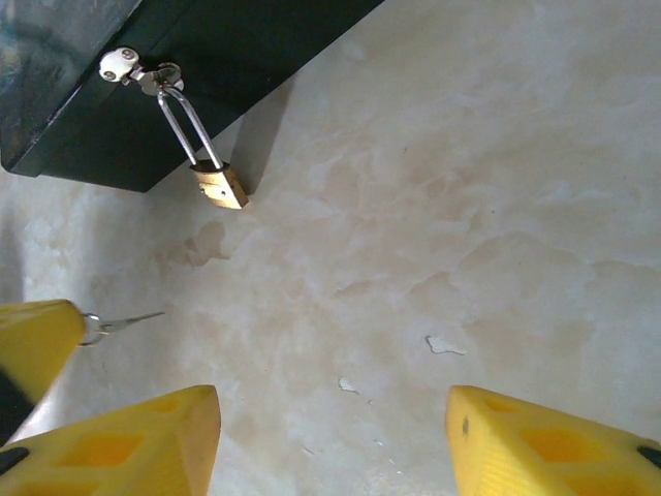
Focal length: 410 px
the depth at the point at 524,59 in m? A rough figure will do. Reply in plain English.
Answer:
Seen from the camera, the point at 524,59 lies at a depth of 0.16 m.
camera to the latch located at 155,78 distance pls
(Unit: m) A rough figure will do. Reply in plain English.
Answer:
Relative to the camera, the latch located at 155,78 sits at a depth of 0.19 m.
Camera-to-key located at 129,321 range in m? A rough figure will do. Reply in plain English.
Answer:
The estimated depth of the key located at 129,321 from the camera is 0.31 m.
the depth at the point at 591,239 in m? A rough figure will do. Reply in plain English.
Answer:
The depth of the point at 591,239 is 0.14 m.
